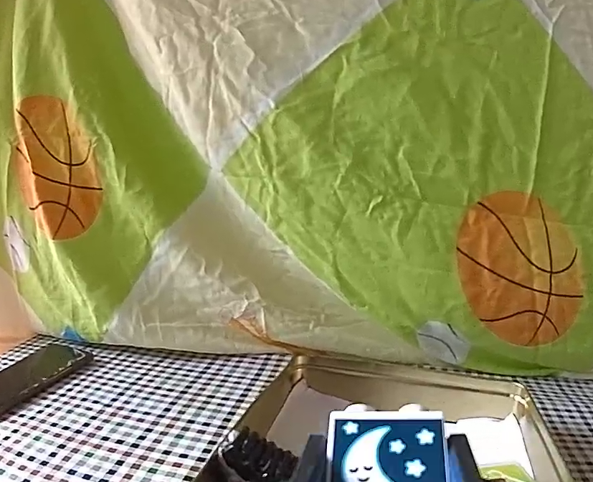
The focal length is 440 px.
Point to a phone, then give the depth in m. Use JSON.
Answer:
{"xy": [23, 381], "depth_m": 0.356}

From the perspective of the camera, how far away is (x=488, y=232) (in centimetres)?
40.0

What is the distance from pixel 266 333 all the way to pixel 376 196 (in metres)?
0.184

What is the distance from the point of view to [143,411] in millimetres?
339

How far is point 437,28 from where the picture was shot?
38.5 centimetres

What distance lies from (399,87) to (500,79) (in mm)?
103

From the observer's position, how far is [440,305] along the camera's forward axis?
1.363 feet

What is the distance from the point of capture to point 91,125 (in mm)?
432

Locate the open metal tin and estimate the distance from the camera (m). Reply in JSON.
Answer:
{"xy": [285, 392], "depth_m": 0.333}

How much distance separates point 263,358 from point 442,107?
319 mm

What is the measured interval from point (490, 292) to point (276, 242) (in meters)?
0.219

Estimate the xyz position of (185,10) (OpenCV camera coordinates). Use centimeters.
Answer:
(-12.4, -24.3, 40.4)

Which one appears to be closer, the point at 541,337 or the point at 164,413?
the point at 164,413

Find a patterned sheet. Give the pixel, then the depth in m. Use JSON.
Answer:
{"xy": [399, 98], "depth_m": 0.394}

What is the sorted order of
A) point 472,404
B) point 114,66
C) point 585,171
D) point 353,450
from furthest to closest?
point 114,66, point 585,171, point 472,404, point 353,450

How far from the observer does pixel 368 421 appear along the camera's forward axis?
106 millimetres

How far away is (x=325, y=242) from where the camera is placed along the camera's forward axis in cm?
42.9

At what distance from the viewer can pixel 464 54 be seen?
38.5 centimetres

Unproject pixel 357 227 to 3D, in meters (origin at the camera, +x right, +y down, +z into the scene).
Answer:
(0.058, -0.013, 0.418)

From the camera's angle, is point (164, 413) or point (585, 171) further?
point (585, 171)
